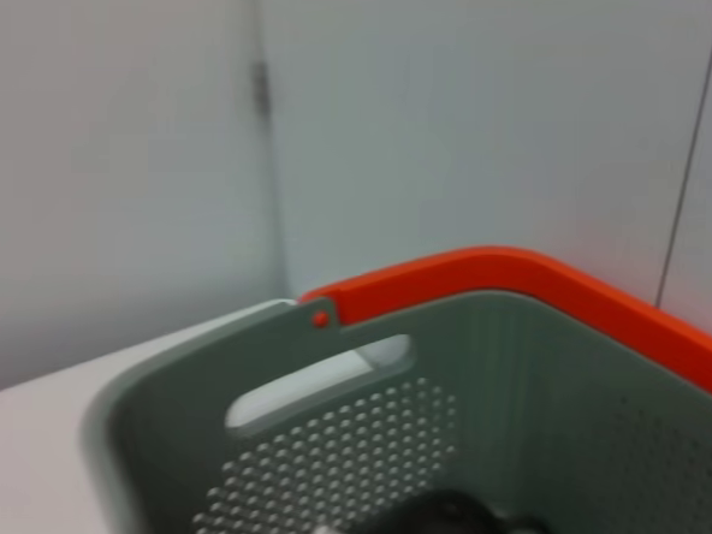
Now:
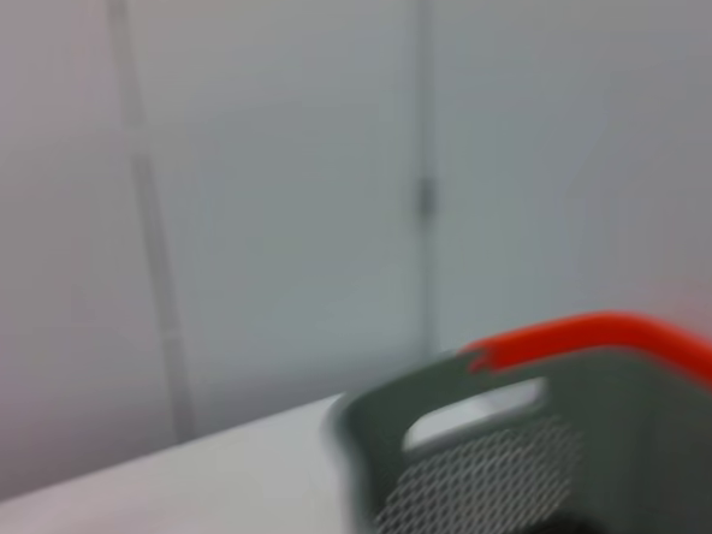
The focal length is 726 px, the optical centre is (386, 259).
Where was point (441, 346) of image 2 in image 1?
[295, 276]
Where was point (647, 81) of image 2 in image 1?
out of view
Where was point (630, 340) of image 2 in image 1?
[519, 284]
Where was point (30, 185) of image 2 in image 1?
out of view
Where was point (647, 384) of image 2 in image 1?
[537, 339]
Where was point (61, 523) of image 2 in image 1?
out of view
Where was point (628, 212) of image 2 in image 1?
[522, 113]
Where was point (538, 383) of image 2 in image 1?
[401, 338]
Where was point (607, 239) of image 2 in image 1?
[494, 150]
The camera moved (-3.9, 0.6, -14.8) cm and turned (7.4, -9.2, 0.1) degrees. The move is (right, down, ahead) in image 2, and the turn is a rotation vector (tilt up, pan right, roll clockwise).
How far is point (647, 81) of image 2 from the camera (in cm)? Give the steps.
In image 1: out of view, so can't triangulate
Depth ≈ 51.9 cm
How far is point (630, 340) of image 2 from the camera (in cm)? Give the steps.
In image 1: (519, 284)
Lens distortion: small
Corrected for the turn = (519, 284) rotated by (-7.4, 9.2, -0.1) degrees = (647, 382)
Disparity in y = 382 − 340 = 42 px
Pixels from centre = 382 − 259 = 123 px
Depth = (focal length × move down − pixels from centre × move ahead) / disparity = (726 × 0.6 − 123 × (-14.8)) / 42 = (435.6 − (-1820.4)) / 42 = 2256 / 42 = 53.7 cm
